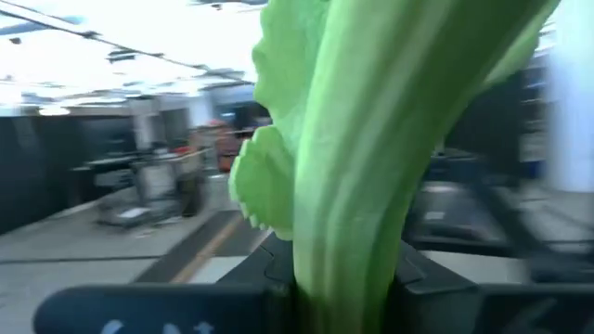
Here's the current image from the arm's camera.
depth of pixel 321,256: 63 mm
distance from pixel 541,275 to pixel 387,155: 479 mm
pixel 286,94 to pixel 321,256 dist: 39 mm
pixel 541,275 z-depth: 396 mm
pixel 387,155 camera range: 56 mm
viewer distance to pixel 287,60: 73 mm
